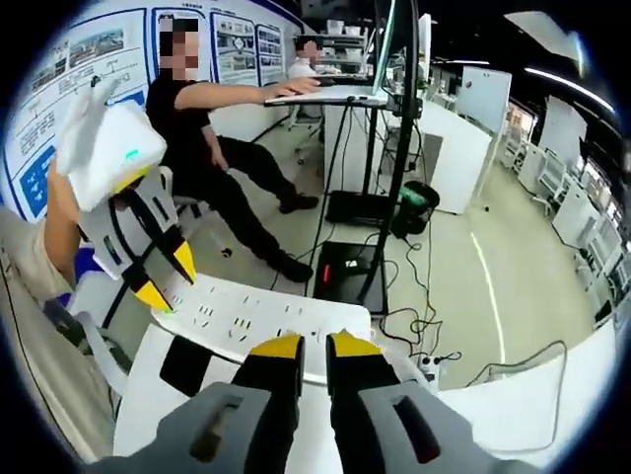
### What depth would a depth sensor at the camera report for the black stand pole @ (401, 148)?
52.7 cm

### Give me the depth of the strip @ (256, 311).
17.9 cm

### how far behind the surface at (465, 283), depth-wise, is the surface at (429, 202)?
18.8 cm

### Quick one: depth of the surface at (197, 272)?
114.0 cm

### I need to know which is nearer the camera, the surface at (459, 276) or the surface at (279, 148).
The surface at (459, 276)

